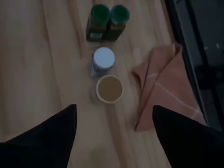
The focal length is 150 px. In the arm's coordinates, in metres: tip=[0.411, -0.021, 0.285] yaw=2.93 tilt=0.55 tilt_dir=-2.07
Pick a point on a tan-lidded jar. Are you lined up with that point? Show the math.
Tan-lidded jar: pixel (109, 88)
Going straight down, the gripper lands at: (87, 109)
Offset right in the image ~ 0.036 m
Offset up in the image ~ 0.042 m
Image right, in the arm's axes = (cos(yaw), sin(yaw)) = (cos(2.93), sin(2.93)) = (-0.978, 0.210)
Image up, in the arm's axes = (-sin(yaw), cos(yaw)) = (-0.210, -0.978)
Move = offset right * image right + offset up * image up = 0.036 * (-0.978, 0.210) + 0.042 * (-0.210, -0.978) = (-0.044, -0.034) m
Goal = tip + move = (0.411, -0.021) + (-0.044, -0.034) = (0.367, -0.055) m
Distance to move = sqrt((-0.044)**2 + (-0.034)**2) = 0.056 m
Lined up (within 0.02 m)? 0.056 >= 0.02, so no
